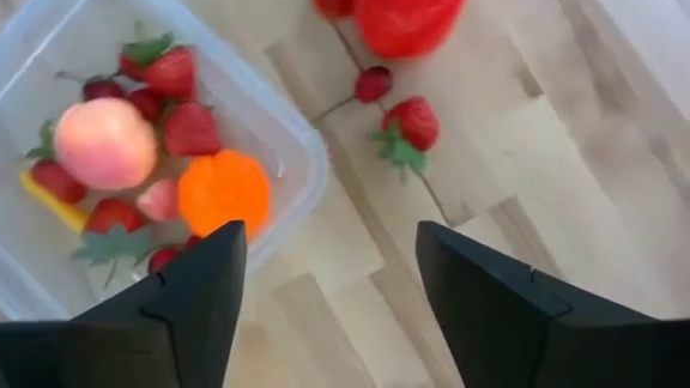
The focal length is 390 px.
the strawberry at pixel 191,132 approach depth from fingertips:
4.6in
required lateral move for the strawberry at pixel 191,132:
left
